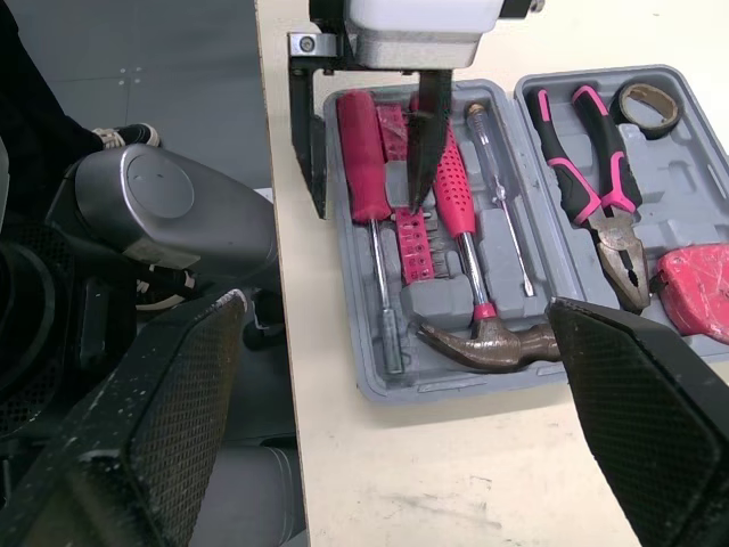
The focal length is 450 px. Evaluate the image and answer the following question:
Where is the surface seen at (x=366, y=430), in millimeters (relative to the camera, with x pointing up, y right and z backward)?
(-78, 0, -226)

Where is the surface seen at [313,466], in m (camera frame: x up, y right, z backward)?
(-0.093, -0.026, -0.218)

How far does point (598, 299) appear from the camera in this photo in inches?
9.47

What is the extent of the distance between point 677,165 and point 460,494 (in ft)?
0.797

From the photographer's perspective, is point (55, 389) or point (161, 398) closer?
point (161, 398)

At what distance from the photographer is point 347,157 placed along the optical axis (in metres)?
0.271

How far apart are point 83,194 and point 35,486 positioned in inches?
13.36

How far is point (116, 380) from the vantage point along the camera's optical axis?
0.063m

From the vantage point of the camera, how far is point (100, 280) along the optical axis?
0.321 m

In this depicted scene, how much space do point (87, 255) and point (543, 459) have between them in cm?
32.5

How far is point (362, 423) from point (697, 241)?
22.0cm

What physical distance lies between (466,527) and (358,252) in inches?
5.90

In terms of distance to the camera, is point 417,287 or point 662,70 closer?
point 417,287

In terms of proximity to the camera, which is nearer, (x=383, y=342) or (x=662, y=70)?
(x=383, y=342)

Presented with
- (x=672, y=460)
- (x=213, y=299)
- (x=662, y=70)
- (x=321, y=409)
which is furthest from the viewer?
(x=662, y=70)

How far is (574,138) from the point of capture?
0.942ft

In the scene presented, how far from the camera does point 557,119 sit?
0.965 ft

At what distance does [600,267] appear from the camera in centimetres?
24.9

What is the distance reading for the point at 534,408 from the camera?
9.12 inches

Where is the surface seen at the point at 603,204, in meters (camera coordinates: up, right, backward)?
(0.045, 0.143, -0.265)

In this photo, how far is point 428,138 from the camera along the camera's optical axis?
22.4 centimetres

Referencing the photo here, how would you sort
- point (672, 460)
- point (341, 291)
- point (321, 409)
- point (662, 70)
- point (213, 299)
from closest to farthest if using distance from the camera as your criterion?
1. point (672, 460)
2. point (213, 299)
3. point (321, 409)
4. point (341, 291)
5. point (662, 70)

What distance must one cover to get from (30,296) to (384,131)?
243 mm
